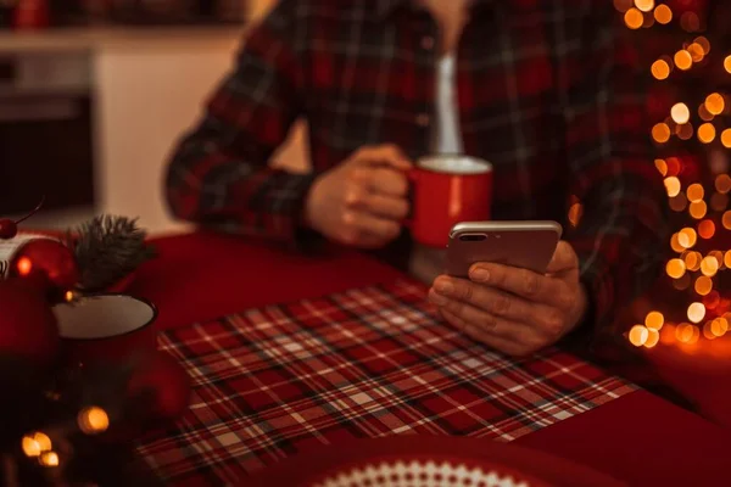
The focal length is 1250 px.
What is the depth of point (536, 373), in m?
1.021
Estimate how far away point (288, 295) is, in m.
1.165
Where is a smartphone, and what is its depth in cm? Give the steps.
Pixel: (502, 245)
Edge pixels: (447, 250), (559, 239)
Apparent size = sqrt((559 - 447)**2 + (250 - 239)**2) = 113 px
Physical size ~ 8.9 cm
Depth = focal length * physical size / apparent size = 1250 * 8.9 / 113 = 98.5 cm
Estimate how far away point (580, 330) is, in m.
1.160
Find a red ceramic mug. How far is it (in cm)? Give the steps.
Pixel: (106, 329)
Edge pixels: (60, 332), (154, 326)
Apparent size = sqrt((154 - 60)**2 + (332 - 326)**2) = 94 px
Physical size ~ 7.1 cm
Depth = focal length * physical size / apparent size = 1250 * 7.1 / 94 = 94.4 cm
